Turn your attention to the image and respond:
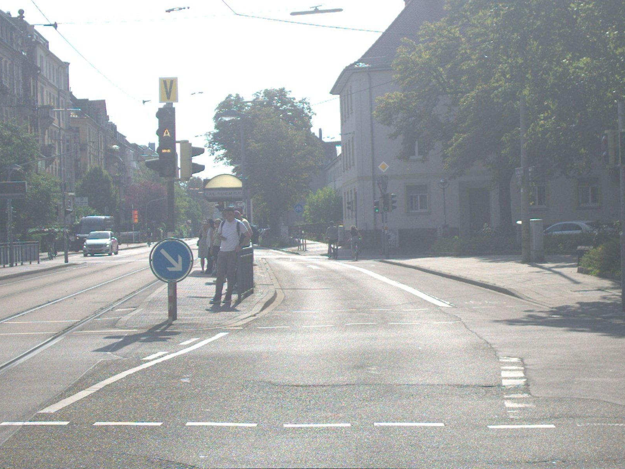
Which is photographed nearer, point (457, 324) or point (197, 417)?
point (197, 417)

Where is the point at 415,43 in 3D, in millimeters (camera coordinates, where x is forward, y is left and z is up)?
(70718, -5424, 10029)

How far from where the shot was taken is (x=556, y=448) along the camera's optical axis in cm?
894

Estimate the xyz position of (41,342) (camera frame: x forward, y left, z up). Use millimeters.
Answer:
(17469, 3548, -1405)

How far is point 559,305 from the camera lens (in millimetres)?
25020

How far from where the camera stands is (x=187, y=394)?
39.4 ft

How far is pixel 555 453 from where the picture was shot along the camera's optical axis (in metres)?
8.66

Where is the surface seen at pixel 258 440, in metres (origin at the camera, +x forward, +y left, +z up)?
(9.31, 0.38, -1.42)

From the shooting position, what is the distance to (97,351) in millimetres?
16057

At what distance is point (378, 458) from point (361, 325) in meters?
11.4

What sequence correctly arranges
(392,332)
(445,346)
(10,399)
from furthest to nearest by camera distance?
(392,332), (445,346), (10,399)

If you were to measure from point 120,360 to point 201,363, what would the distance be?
3.61ft

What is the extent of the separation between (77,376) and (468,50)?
5447 cm

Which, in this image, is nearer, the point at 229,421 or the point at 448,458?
the point at 448,458

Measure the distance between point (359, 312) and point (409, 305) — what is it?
9.34 feet

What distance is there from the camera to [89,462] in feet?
28.0

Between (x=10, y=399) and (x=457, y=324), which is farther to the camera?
(x=457, y=324)

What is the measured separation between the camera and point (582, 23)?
28491mm

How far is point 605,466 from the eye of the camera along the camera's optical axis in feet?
27.5

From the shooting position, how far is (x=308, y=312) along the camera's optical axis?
76.9 ft

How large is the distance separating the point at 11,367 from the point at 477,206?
61422 millimetres

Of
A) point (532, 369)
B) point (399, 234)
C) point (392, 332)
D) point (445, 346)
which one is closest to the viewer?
point (532, 369)

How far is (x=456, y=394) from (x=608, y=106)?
18354 millimetres
